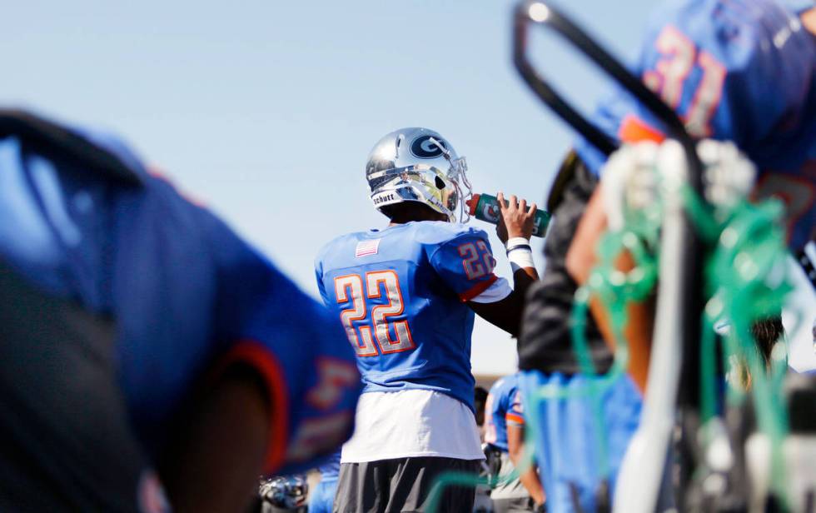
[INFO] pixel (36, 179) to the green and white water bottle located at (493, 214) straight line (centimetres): 250
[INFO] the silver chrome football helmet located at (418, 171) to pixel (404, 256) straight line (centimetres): 47
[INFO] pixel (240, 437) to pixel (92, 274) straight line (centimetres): 29
